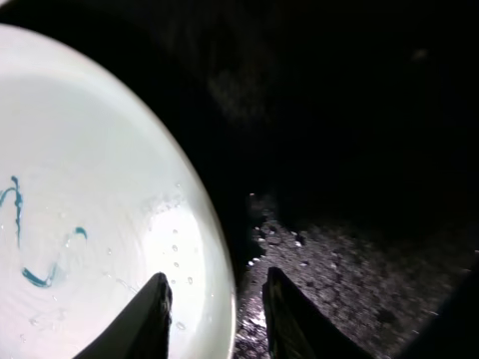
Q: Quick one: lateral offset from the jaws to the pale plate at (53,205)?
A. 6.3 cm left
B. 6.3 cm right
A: A. 6.3 cm left
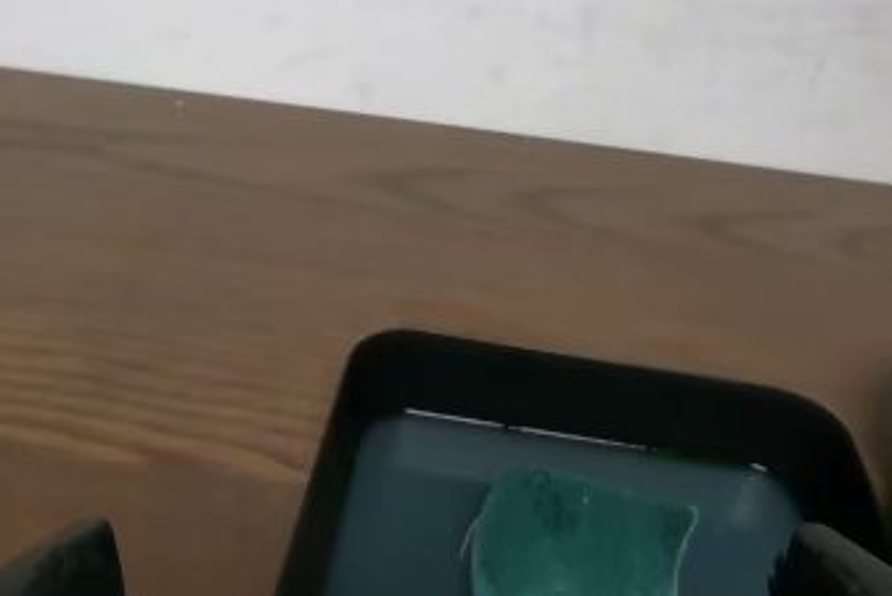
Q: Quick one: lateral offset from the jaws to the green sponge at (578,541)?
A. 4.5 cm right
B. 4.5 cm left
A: A. 4.5 cm right
